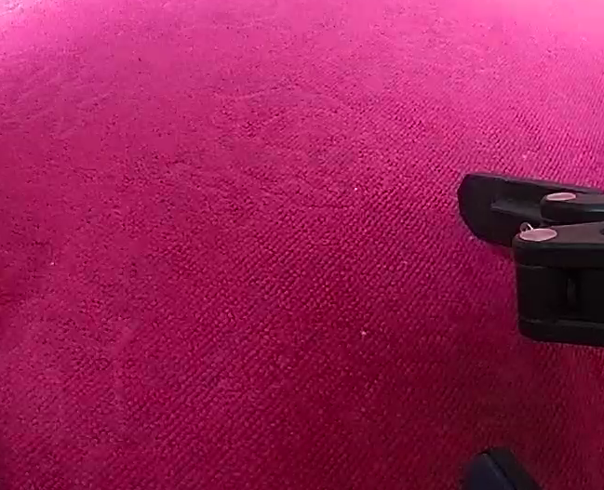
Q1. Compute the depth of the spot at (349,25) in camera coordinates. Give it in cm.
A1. 22.5 cm.

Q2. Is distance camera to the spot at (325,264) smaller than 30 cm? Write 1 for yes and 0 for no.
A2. 1

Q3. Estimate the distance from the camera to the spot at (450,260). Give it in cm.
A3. 14.4 cm.

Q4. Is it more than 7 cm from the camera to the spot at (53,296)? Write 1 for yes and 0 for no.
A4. 1

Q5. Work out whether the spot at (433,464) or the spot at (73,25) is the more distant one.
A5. The spot at (73,25).

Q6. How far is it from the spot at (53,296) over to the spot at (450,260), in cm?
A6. 9.8 cm.

